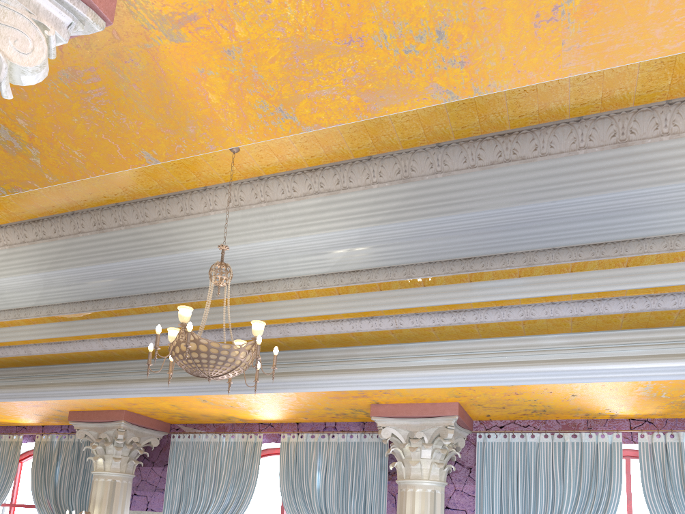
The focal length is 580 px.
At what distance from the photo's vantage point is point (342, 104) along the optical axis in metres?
2.32

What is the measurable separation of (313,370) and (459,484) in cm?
248

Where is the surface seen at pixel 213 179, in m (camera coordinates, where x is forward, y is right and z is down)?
(5.96, -1.23, -0.70)

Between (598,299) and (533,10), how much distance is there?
3.91 metres

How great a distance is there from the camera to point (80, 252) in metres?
6.70

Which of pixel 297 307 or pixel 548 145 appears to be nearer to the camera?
pixel 548 145

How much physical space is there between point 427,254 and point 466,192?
72 cm

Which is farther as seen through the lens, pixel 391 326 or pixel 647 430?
pixel 647 430

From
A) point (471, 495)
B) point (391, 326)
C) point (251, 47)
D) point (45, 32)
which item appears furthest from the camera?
point (471, 495)

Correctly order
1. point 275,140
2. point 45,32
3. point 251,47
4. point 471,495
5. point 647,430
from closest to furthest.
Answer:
point 45,32
point 251,47
point 275,140
point 647,430
point 471,495

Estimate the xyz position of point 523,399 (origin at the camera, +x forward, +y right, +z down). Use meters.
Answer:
(6.15, 1.96, 1.50)

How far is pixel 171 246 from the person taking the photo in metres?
6.30

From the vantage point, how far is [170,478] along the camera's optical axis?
8.41 m

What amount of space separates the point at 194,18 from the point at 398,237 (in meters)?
3.81

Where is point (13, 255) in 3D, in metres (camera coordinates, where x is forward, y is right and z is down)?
(7.03, -3.83, -0.01)

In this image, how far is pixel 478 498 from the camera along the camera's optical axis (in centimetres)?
678

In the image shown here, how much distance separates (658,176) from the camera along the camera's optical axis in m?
4.75

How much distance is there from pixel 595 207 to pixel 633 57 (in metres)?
3.21

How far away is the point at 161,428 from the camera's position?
28.6ft

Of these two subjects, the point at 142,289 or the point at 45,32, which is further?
the point at 142,289

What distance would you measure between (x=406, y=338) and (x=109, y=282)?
3507mm

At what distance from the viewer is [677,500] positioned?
602cm

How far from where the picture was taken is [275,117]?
2.40m
